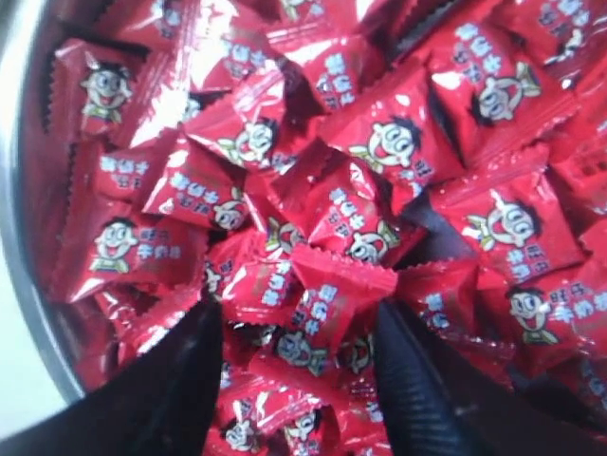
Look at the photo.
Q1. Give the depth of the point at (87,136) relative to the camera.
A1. 135 mm

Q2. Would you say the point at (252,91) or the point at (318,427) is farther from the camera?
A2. the point at (318,427)

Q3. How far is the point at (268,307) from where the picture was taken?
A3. 138 mm

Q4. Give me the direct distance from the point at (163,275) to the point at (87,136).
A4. 45 mm

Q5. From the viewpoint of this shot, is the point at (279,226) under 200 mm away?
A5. yes

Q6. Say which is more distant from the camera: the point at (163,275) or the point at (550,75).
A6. the point at (163,275)

